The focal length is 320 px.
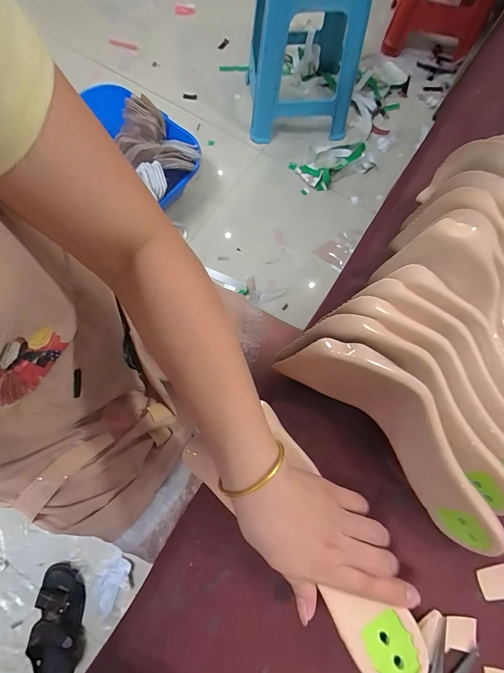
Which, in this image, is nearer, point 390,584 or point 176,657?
point 390,584

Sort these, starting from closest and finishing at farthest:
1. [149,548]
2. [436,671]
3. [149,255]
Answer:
[149,255] < [436,671] < [149,548]

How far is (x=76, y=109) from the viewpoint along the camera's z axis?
0.17 meters

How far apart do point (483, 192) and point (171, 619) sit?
0.45 metres

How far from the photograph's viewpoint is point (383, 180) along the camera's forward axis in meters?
1.20

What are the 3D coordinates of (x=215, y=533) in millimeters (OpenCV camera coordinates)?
(-34, 185, 292)

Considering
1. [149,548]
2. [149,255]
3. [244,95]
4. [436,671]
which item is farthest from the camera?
[244,95]

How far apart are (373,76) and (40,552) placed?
6.531 ft

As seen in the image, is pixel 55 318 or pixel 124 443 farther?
pixel 124 443

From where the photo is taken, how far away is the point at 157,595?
0.925 ft

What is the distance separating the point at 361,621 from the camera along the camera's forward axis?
0.24 metres

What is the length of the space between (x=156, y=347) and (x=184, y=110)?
4.693ft

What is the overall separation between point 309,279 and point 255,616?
98.1 cm

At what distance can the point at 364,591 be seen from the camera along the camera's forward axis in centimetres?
24.1

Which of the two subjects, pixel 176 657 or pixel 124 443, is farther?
pixel 124 443

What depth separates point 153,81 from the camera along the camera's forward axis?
4.342ft

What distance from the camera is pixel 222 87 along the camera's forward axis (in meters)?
1.30

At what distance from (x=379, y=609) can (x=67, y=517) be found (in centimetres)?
32.2

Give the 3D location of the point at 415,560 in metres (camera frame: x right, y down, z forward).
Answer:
(0.150, 0.207, 0.290)

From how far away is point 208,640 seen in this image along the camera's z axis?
0.883ft

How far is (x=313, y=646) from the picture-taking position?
0.27 m

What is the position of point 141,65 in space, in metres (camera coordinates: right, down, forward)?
(-0.455, -1.112, 1.332)

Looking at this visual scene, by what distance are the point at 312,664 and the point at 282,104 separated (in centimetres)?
143.5
